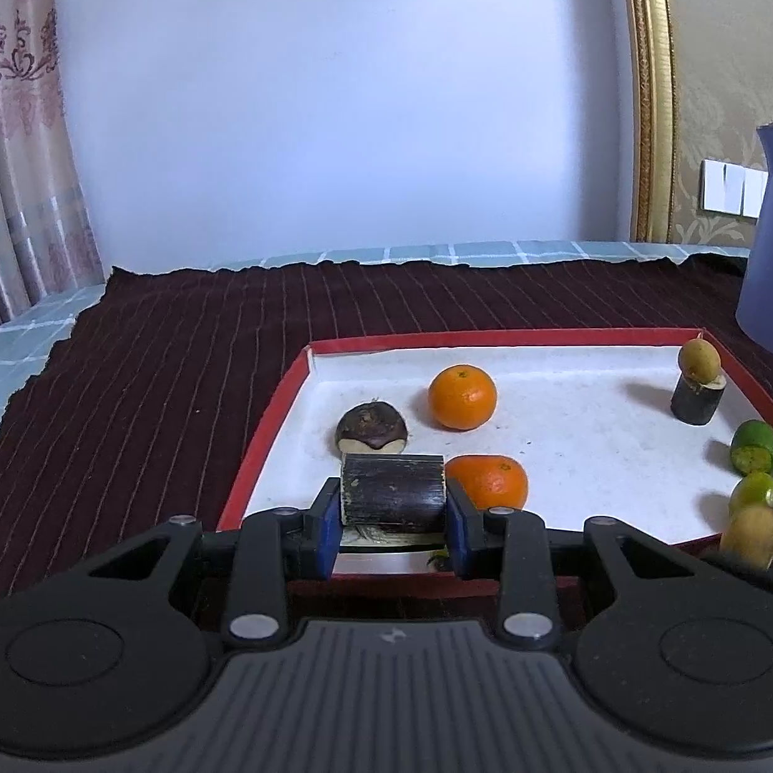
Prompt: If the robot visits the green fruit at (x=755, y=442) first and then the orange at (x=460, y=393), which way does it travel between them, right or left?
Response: left

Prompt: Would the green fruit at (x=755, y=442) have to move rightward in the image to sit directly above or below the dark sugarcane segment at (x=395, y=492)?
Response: no

